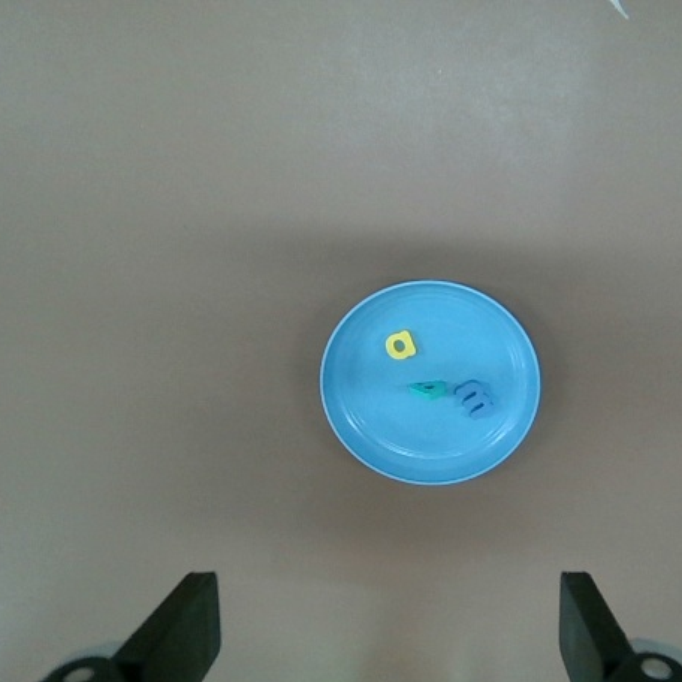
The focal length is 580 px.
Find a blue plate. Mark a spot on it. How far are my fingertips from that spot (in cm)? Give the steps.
Where the fingertips would meet: pixel (391, 584), depth: about 16.4 cm
Blue plate: pixel (379, 426), depth: about 55.3 cm
Ahead = object depth - fingertip depth = 55.3 - 16.4 = 38.9 cm
Right of the fingertips: about -3.6 cm
Down from the fingertips: about -0.4 cm
Total distance = sqrt(ahead^2 + right^2 + down^2) = sqrt(38.9^2 + (-3.6)^2 + (-0.4)^2) = 39.1 cm
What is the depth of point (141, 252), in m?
0.51
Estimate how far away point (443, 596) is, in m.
0.63
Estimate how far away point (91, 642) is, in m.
0.67
